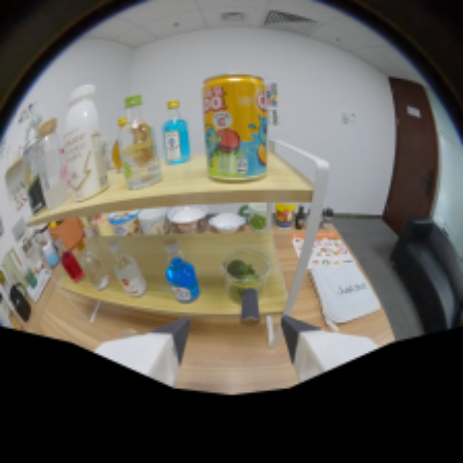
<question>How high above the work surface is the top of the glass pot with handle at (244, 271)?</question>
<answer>It reaches 213 millimetres.</answer>
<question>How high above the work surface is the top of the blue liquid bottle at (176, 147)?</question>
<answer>It reaches 398 millimetres.</answer>
